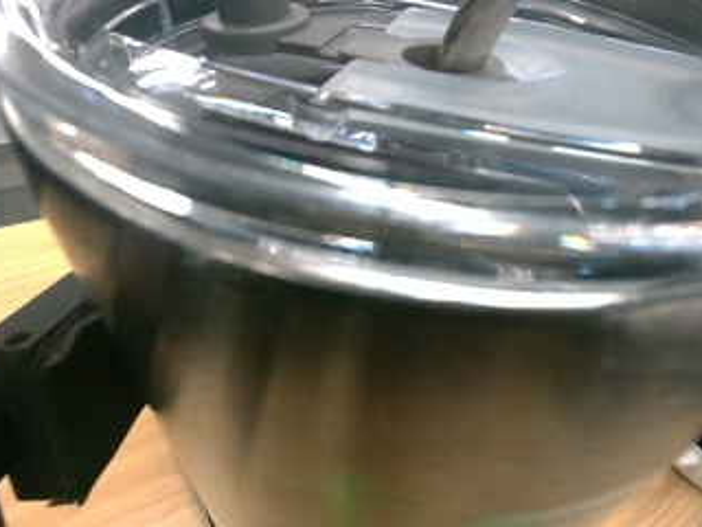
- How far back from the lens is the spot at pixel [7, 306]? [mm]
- about 337 mm
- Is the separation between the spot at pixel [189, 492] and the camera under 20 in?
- yes
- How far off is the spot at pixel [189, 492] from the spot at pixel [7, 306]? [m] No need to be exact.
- about 0.20 m
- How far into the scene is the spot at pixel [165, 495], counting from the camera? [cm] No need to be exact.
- about 25 cm
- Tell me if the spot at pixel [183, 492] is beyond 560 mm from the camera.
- no
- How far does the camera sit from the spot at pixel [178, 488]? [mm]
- about 258 mm
